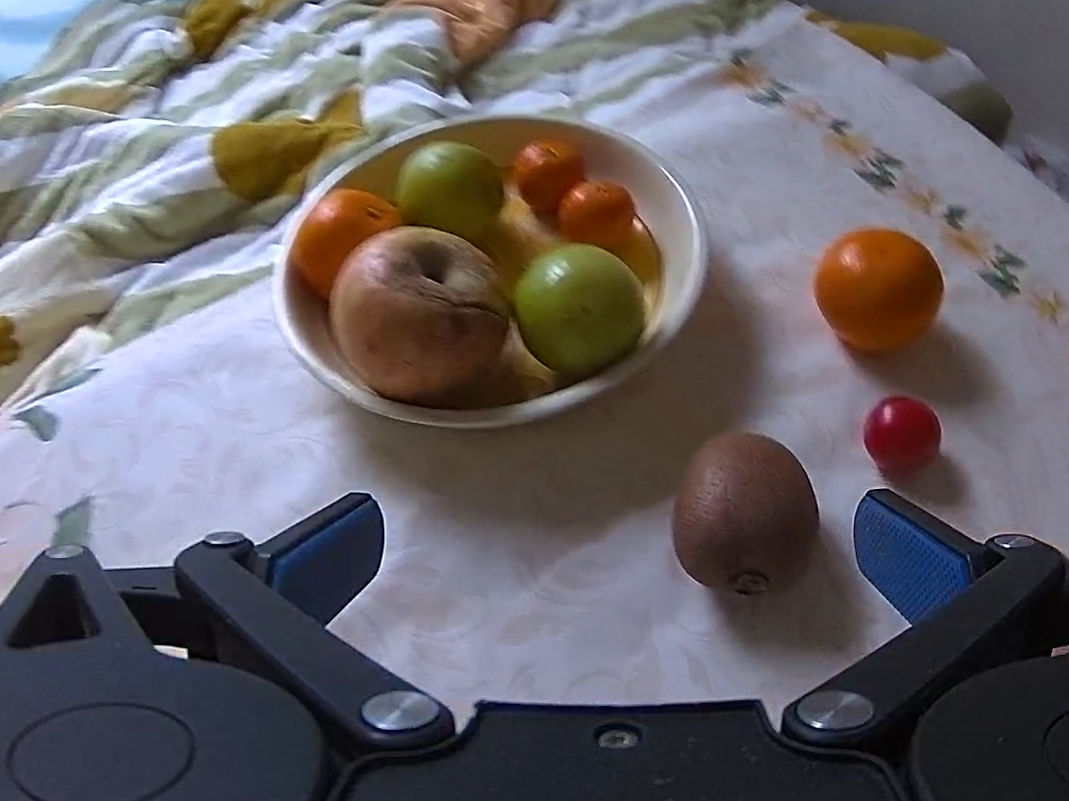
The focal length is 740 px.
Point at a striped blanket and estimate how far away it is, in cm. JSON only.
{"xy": [122, 187], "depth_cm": 63.7}
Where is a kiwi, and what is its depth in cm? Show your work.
Pixel: (747, 517)
Opposite edges: (732, 591), (761, 436)
Size in the image = √((761 − 732)² + (591 − 436)²) = 158 px
Real size ≈ 5.5 cm
Distance = focal length × real size ÷ size in the image = 740 × 5.5 ÷ 158 = 25.8 cm
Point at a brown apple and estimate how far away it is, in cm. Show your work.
Pixel: (418, 307)
Opposite edges: (334, 286), (503, 345)
Size in the image = √((503 − 334)² + (345 − 286)²) = 179 px
Real size ≈ 6.7 cm
Distance = focal length × real size ÷ size in the image = 740 × 6.7 ÷ 179 = 27.7 cm
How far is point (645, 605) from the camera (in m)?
0.252
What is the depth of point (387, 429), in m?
0.297
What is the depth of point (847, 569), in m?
0.259
